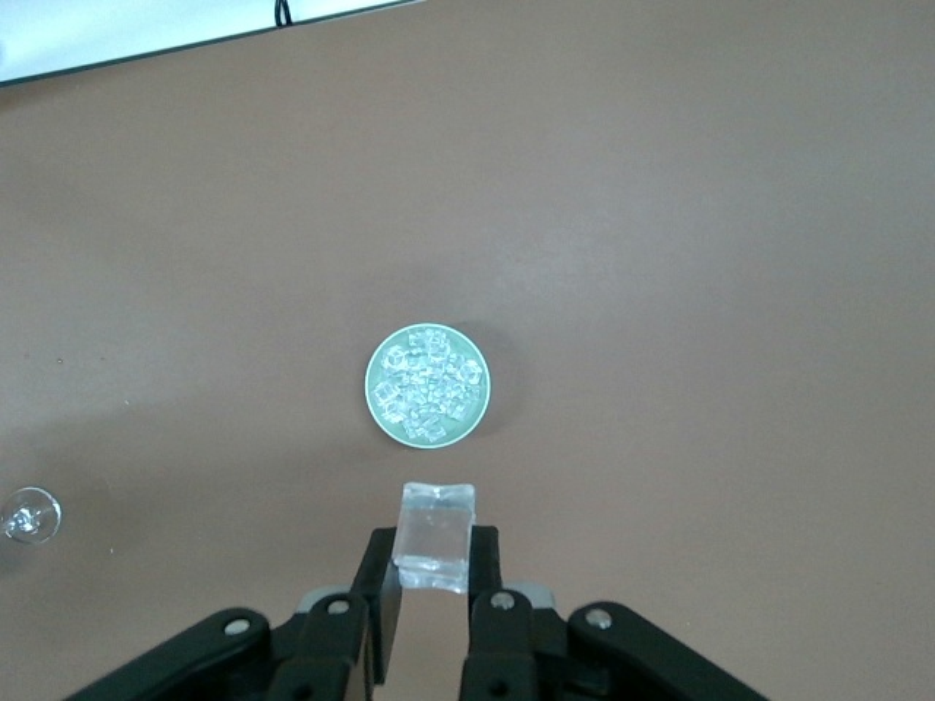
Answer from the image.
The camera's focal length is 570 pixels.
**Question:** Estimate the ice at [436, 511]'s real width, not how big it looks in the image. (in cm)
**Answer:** about 1.9 centimetres

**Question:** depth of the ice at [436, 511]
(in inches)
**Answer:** about 6.2 inches

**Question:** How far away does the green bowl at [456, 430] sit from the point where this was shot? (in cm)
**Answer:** about 61.7 centimetres

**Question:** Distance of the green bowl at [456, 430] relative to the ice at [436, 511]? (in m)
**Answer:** about 0.460 metres

